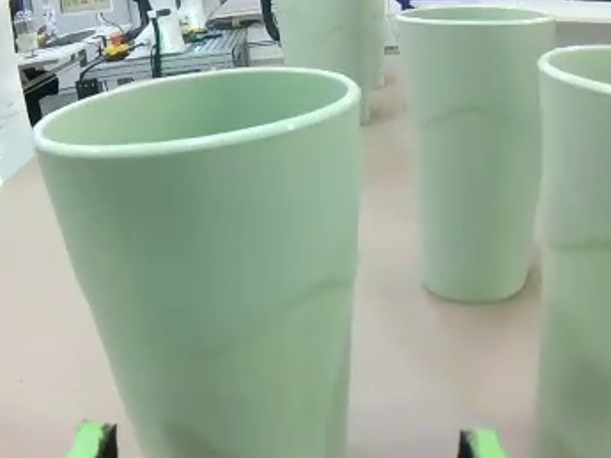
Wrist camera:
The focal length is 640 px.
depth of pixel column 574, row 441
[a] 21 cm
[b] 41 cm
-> a
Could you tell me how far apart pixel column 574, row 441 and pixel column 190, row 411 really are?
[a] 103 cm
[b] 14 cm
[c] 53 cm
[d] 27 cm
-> b
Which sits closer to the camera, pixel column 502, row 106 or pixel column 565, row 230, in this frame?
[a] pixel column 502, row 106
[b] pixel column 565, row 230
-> b
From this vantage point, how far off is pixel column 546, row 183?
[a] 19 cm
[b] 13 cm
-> a
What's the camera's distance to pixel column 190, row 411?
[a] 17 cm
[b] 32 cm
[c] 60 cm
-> a
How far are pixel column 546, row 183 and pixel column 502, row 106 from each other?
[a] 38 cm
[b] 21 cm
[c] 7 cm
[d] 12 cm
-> d
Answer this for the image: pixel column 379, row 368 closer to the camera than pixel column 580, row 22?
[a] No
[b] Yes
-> b
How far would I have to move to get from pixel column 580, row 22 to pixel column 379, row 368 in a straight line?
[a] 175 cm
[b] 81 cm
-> a
